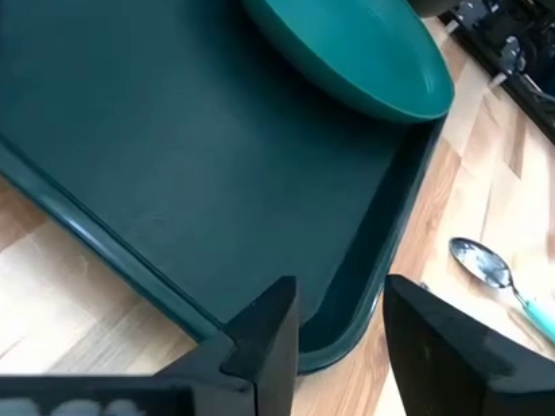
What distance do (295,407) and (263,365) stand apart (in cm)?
15.7

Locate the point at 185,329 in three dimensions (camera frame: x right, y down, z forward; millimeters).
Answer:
(-36, 48, 173)

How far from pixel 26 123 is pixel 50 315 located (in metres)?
0.090

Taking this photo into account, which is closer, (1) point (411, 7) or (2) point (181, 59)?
(2) point (181, 59)

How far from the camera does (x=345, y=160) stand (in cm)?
32.5

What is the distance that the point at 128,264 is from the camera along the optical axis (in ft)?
0.568

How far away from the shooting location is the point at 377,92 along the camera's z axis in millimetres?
396

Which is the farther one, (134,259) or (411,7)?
(411,7)

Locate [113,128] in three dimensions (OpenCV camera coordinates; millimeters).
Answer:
(-82, -40, 227)

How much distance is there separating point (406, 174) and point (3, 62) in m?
0.267

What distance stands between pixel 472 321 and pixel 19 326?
154 millimetres

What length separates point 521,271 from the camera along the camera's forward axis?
0.400 m

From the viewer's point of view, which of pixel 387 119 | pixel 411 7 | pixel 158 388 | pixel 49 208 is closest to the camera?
pixel 158 388

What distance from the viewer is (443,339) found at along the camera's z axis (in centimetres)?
6.9

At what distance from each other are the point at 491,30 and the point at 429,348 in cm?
70.2

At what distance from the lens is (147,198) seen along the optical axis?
0.710 ft

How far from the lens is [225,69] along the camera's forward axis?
0.994ft

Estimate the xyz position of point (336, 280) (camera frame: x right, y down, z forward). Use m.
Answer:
(0.035, 0.043, 0.254)

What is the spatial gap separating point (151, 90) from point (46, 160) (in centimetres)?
7.8

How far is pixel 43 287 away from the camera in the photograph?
171 millimetres

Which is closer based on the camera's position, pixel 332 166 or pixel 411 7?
pixel 332 166

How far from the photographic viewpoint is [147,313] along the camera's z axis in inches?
7.36

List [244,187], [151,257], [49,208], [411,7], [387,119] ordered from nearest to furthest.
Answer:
[49,208], [151,257], [244,187], [387,119], [411,7]
